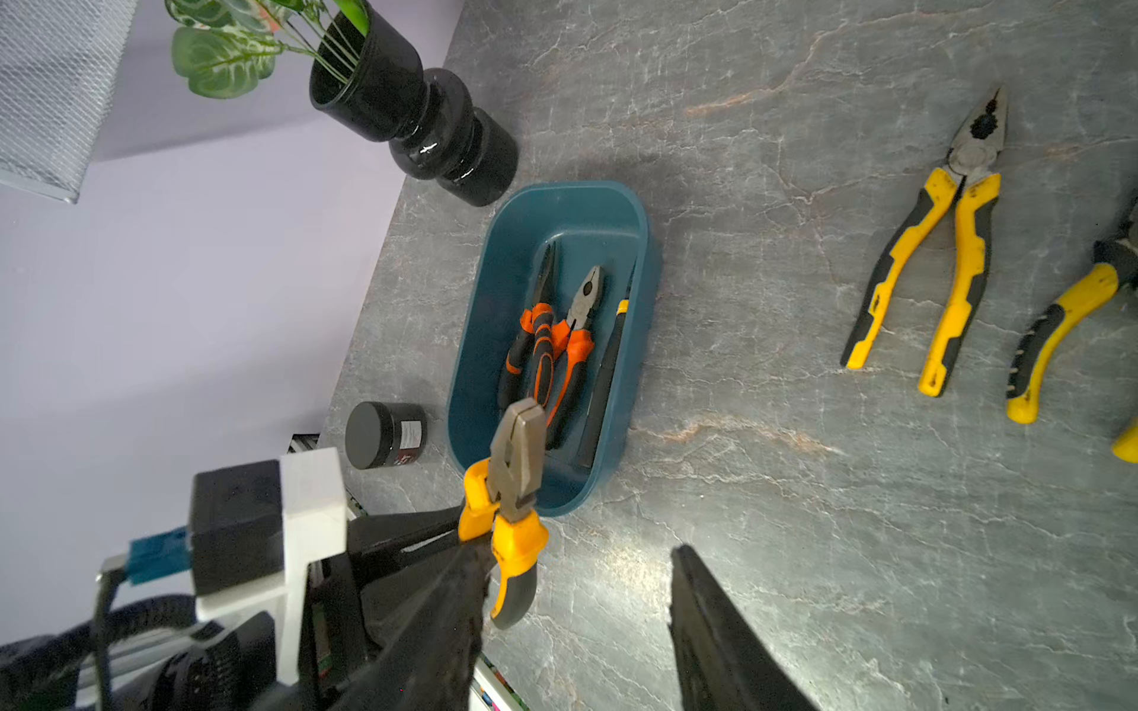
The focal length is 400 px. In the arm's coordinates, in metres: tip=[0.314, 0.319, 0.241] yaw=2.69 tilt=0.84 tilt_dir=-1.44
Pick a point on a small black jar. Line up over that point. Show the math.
Small black jar: pixel (375, 434)
Going straight down, the gripper lands at: (740, 484)
Error right in the picture ≈ -0.352 m
Error up in the picture ≈ 0.031 m
Picture right, in the arm's axes = (cos(yaw), sin(yaw)) = (cos(2.69), sin(2.69)) = (-0.900, 0.436)
Picture up, in the arm's axes = (-sin(yaw), cos(yaw)) = (-0.436, -0.900)
Move = error right × picture right + error up × picture up = -0.352 × (-0.900, 0.436) + 0.031 × (-0.436, -0.900) = (0.303, -0.181) m
Target = tip + move = (0.314, 0.319) + (0.303, -0.181) = (0.617, 0.138) m
Length of the move = √(0.303² + (-0.181)²) = 0.353 m
Already lined up (within 0.02 m)? 0.353 ≥ 0.02, so no
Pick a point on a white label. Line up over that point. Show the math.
White label: pixel (414, 436)
Going straight down, the gripper lands at: (740, 484)
Error right in the picture ≈ -0.342 m
Error up in the picture ≈ 0.029 m
Picture right, in the arm's axes = (cos(yaw), sin(yaw)) = (cos(2.69), sin(2.69)) = (-0.900, 0.436)
Picture up, in the arm's axes = (-sin(yaw), cos(yaw)) = (-0.436, -0.900)
Move = error right × picture right + error up × picture up = -0.342 × (-0.900, 0.436) + 0.029 × (-0.436, -0.900) = (0.295, -0.175) m
Target = tip + move = (0.314, 0.319) + (0.295, -0.175) = (0.609, 0.144) m
Length of the move = √(0.295² + (-0.175)²) = 0.343 m
Already lined up (within 0.02 m)? 0.343 ≥ 0.02, so no
